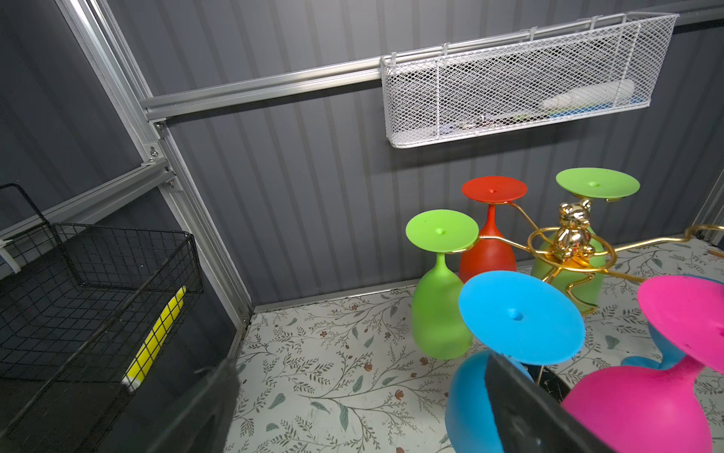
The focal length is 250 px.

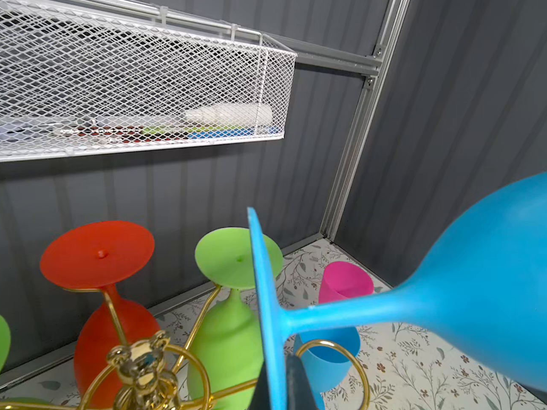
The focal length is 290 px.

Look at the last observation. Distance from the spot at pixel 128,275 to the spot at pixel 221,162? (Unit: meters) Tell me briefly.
Approximately 0.345 meters.
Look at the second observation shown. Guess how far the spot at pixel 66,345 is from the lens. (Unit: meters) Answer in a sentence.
I'd estimate 0.490 meters.
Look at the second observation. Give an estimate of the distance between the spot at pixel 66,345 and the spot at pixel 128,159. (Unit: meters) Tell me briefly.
About 0.325 meters.
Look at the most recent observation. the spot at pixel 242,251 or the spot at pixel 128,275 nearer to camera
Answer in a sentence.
The spot at pixel 128,275 is closer to the camera.
